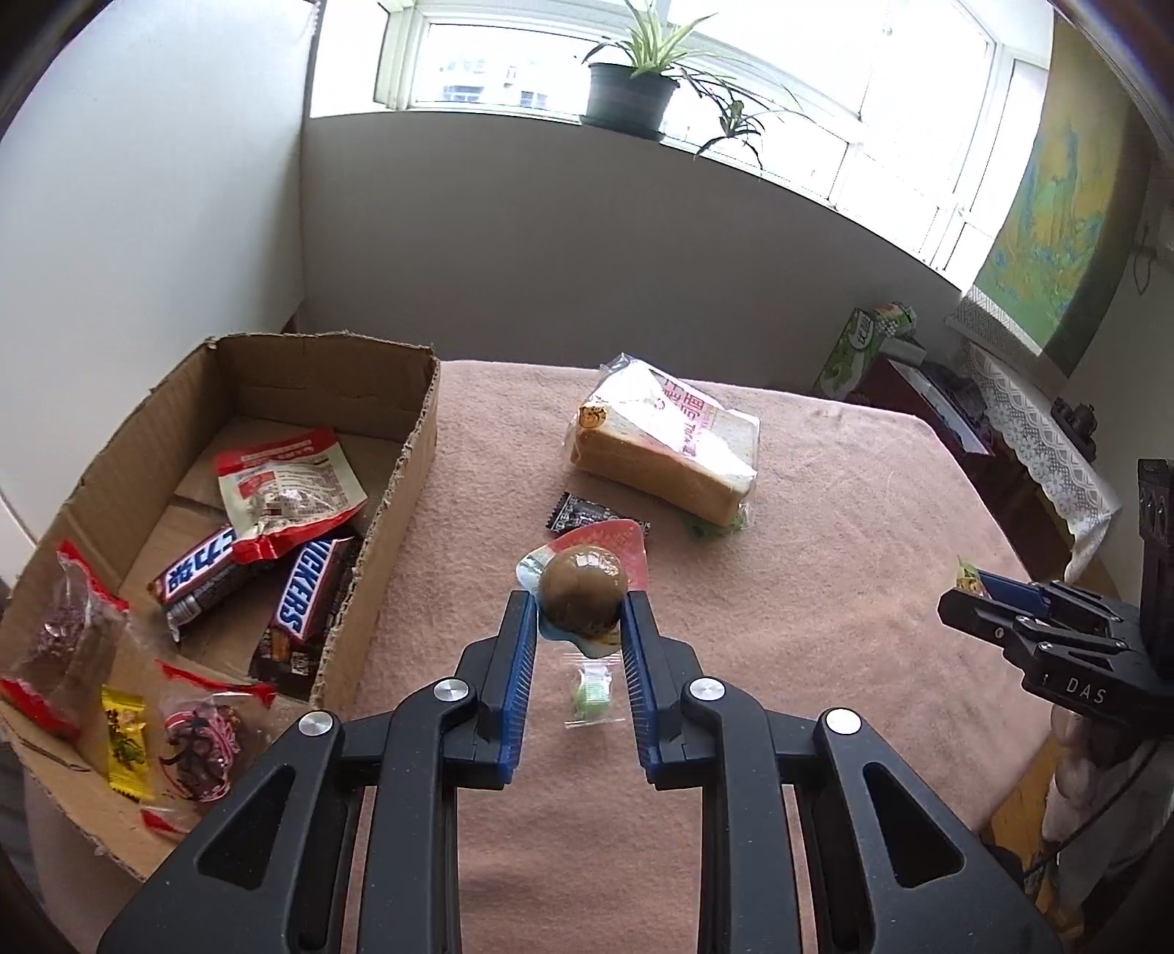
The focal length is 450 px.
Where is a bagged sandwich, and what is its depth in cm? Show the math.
Position in the image: (650, 432)
Edge pixels: (582, 402), (755, 475)
Span in the image = sqrt((755 - 582)**2 + (475 - 402)**2) = 188 px
Actual span ~ 11.1 cm
Distance from the camera = focal length * actual span / span in the image = 450 * 11.1 / 188 = 26.6 cm
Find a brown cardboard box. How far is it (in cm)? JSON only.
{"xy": [283, 389], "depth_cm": 23.1}
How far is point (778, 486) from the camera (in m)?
0.305
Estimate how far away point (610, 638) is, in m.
0.117
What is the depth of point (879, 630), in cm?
22.9
